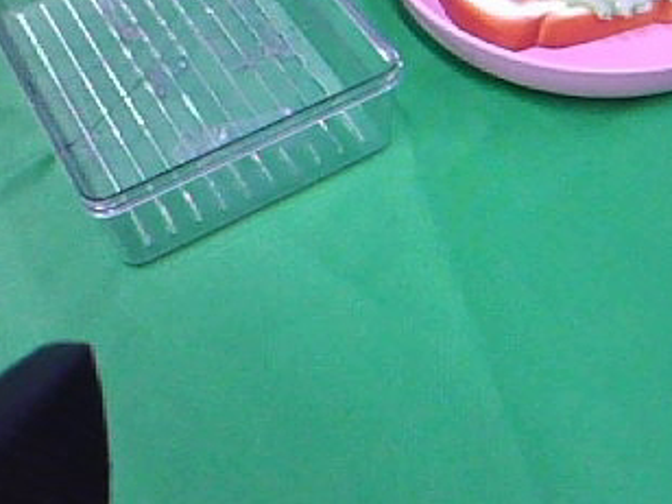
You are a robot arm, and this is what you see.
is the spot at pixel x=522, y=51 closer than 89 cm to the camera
Yes
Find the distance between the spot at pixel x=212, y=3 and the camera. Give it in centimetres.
~52.5 cm
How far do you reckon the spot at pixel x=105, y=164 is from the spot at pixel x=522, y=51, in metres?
~0.191 m
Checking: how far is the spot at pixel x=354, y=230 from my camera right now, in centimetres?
~44.2 cm
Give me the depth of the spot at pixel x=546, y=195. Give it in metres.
~0.444 m
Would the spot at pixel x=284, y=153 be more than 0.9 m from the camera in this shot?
No
